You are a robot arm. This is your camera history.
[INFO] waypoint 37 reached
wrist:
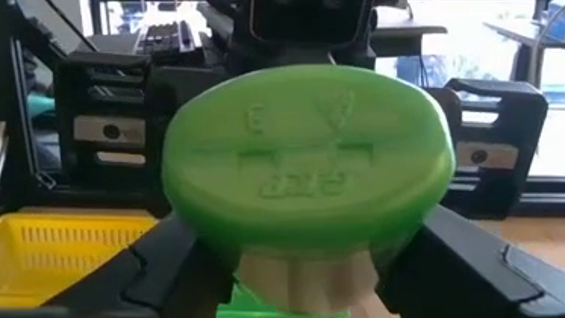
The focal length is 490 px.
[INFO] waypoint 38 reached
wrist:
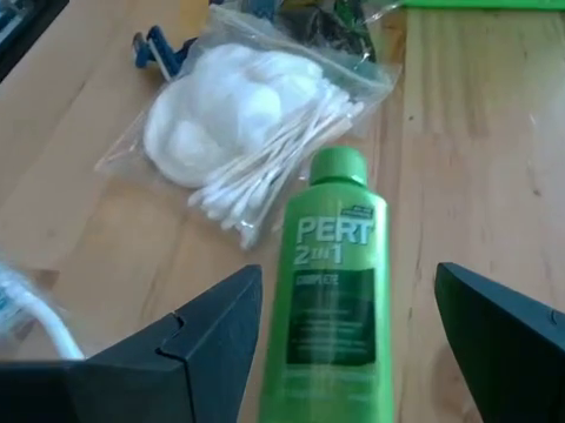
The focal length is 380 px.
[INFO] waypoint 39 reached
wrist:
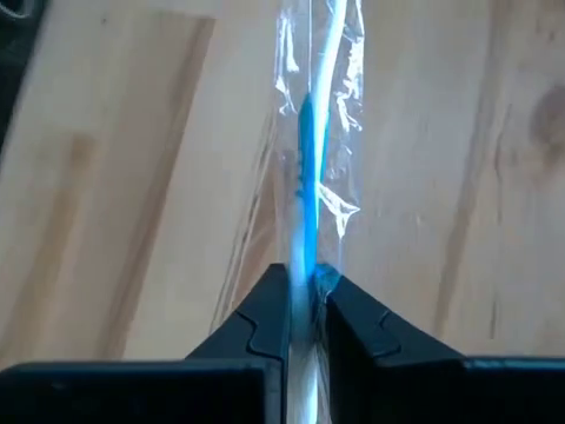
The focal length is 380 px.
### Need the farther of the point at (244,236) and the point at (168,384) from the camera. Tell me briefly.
The point at (244,236) is the more distant one.

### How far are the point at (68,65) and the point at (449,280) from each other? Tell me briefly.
Around 8.0in.

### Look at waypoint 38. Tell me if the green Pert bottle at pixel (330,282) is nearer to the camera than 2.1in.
no

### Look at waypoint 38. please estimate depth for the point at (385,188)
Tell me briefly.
6.3in.

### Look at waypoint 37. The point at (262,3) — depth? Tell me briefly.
Somewhere near 7.3in.

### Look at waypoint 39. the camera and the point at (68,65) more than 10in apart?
no

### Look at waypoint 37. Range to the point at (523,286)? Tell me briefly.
Around 2.5in.

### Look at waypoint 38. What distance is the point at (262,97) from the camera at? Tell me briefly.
The depth is 6.2in.

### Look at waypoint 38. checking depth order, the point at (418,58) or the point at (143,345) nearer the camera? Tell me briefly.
That's the point at (143,345).

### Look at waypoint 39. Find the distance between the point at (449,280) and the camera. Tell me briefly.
Around 6.1in.

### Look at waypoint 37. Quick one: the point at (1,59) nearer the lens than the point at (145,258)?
no

